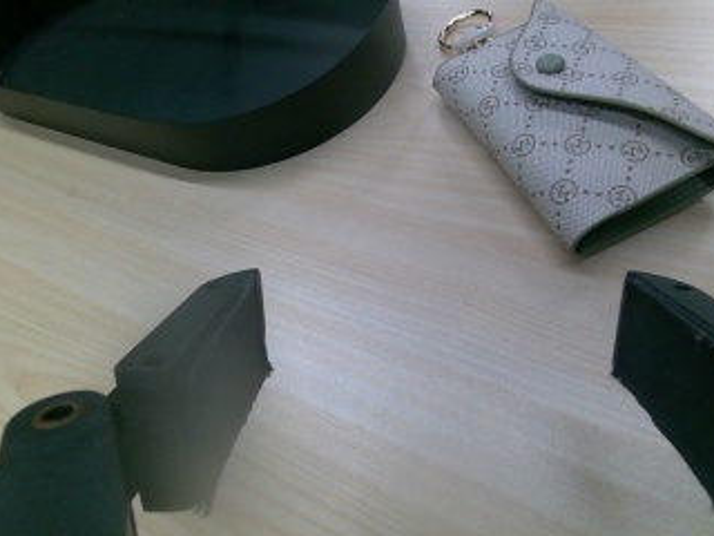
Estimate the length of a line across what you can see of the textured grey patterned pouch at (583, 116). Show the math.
Actual span ≈ 6.0 cm
Opposite edges: (510, 178), (642, 68)
Apparent span = sqrt((642 - 510)^2 + (178 - 68)^2) = 172 px
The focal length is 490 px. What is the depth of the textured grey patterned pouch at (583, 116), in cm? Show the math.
Depth = focal length * actual span / apparent span = 490 * 6.0 / 172 = 17.1 cm
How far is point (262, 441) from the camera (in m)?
0.151
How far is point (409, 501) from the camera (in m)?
0.133
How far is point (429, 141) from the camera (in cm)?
20.6
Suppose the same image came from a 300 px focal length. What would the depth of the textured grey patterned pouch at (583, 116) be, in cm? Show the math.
Depth = focal length * actual span / apparent span = 300 * 6.0 / 172 = 10.5 cm
